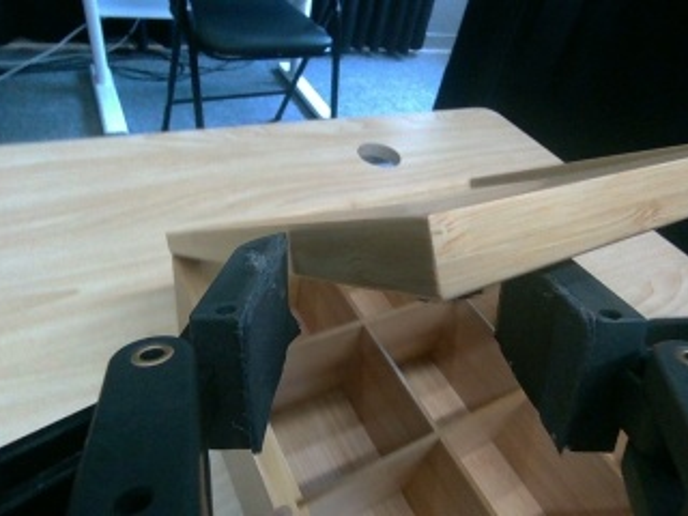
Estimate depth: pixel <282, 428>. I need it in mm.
Roughly 270 mm.
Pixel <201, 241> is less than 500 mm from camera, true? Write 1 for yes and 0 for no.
1
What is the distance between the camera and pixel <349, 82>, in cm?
Approximately 207.2 cm.
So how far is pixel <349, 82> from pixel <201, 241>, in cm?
roughly 198.8 cm
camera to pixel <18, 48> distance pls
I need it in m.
About 1.727 m.
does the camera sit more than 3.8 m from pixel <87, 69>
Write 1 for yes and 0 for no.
0
